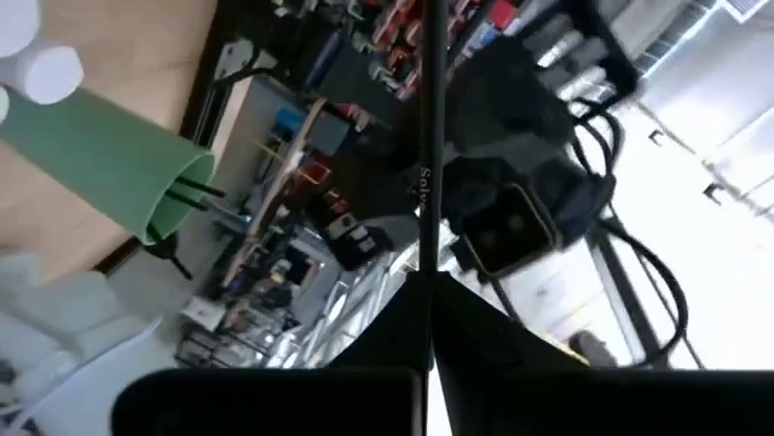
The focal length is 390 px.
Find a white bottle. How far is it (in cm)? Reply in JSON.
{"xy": [41, 72], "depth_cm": 14.8}
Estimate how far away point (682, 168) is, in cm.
252.5
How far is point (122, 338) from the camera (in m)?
0.341
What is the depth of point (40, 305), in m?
0.326
